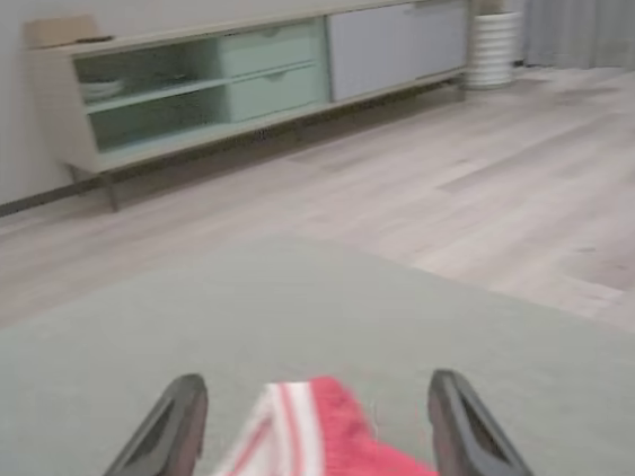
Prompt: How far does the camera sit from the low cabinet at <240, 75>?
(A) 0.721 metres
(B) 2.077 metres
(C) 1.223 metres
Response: (B)

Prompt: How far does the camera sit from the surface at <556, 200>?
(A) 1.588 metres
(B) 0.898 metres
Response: (A)

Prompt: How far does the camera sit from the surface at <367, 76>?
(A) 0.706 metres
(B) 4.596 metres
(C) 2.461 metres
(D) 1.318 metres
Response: (C)

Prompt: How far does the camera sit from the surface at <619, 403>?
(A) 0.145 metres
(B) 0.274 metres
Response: (B)

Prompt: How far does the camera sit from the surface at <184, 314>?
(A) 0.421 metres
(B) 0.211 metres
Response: (A)

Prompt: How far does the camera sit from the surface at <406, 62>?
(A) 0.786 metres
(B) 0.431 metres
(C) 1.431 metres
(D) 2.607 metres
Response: (D)

